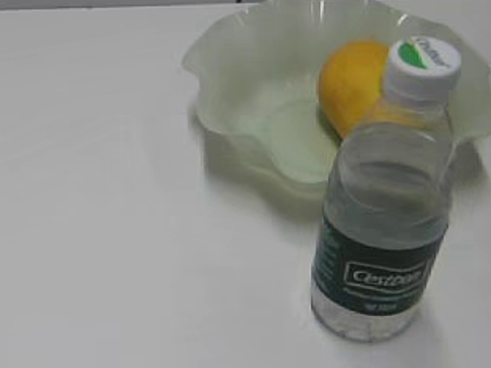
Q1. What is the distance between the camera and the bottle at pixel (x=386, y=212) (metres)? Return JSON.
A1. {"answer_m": 0.371}

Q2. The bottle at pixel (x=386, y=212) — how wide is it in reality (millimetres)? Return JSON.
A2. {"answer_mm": 57}

